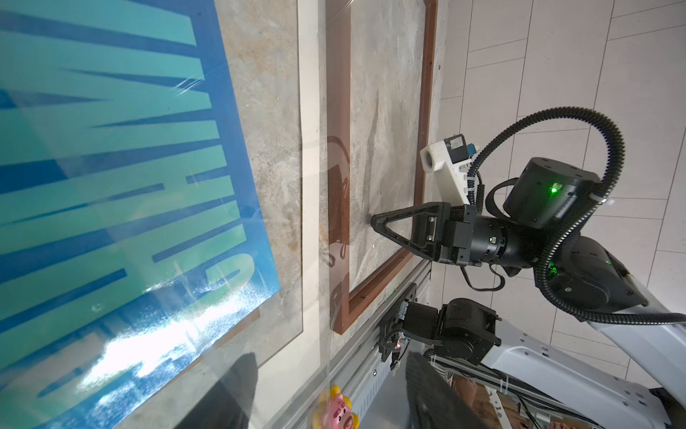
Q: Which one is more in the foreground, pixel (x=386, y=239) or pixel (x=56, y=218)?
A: Pixel (x=56, y=218).
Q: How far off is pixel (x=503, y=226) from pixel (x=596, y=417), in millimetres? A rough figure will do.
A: 275 mm.
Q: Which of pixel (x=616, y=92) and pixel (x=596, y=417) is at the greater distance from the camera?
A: Pixel (x=616, y=92).
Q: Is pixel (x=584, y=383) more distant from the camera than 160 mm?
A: Yes.
